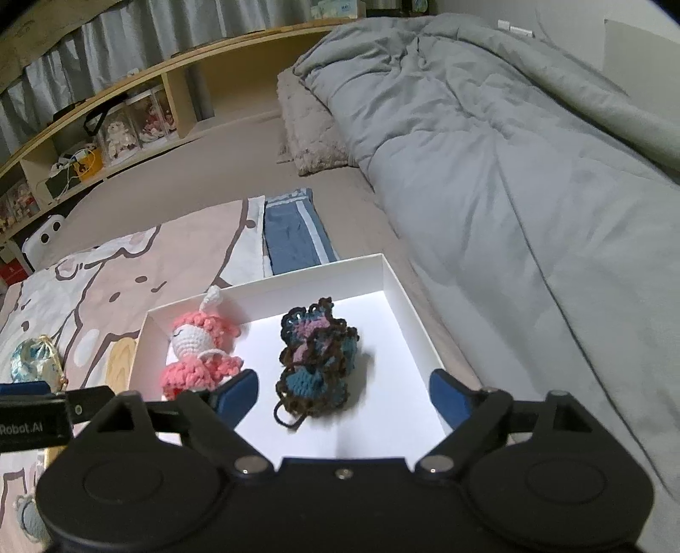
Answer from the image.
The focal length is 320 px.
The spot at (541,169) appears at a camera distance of 27 centimeters.
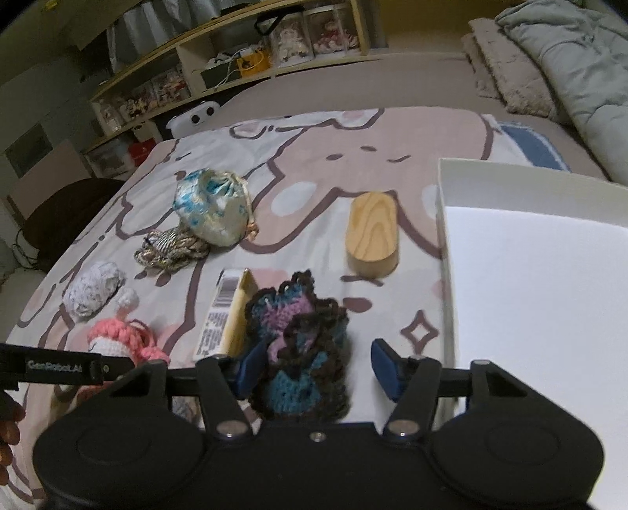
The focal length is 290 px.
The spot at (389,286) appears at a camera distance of 23 centimeters.
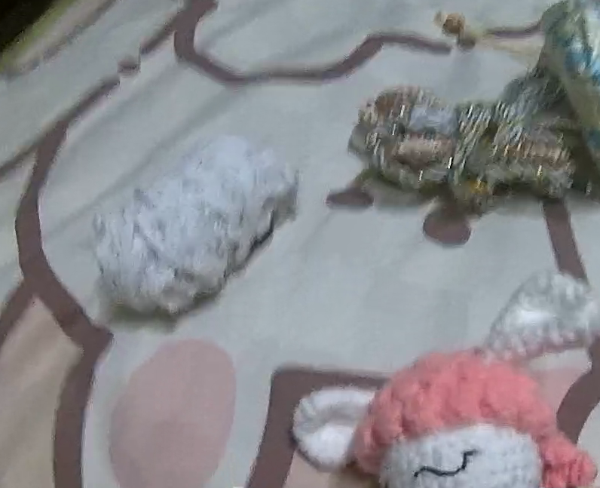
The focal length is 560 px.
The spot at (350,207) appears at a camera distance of 24 centimeters.
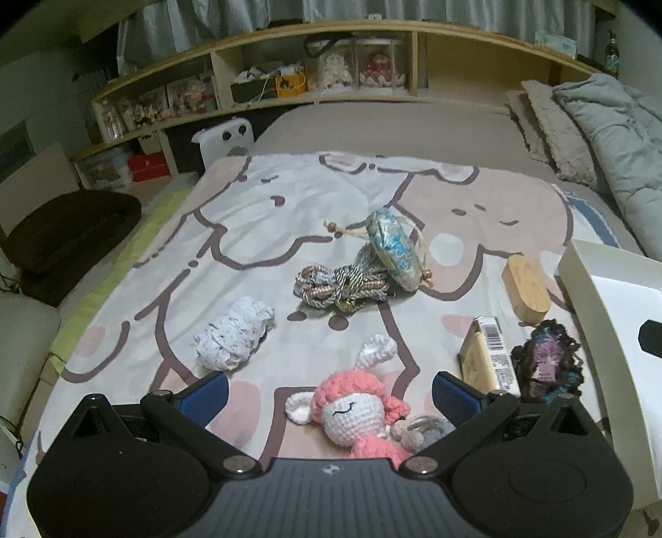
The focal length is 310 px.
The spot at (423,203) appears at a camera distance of 44 centimeters.
